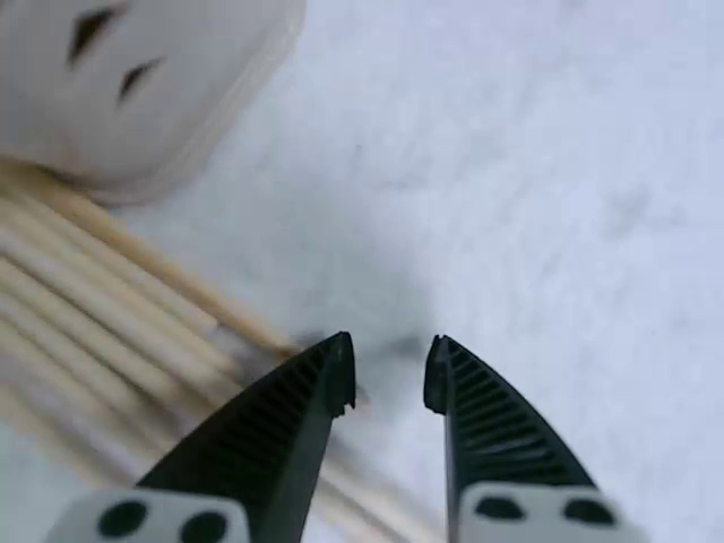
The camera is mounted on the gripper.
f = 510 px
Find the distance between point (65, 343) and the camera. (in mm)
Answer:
Around 130 mm.
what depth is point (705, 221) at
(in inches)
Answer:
It's about 6.3 in away.
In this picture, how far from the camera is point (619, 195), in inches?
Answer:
Estimated at 6.1 in.
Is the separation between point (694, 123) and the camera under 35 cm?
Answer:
yes
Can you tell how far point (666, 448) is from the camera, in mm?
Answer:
162 mm from the camera.
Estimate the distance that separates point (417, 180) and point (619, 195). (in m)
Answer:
0.063 m
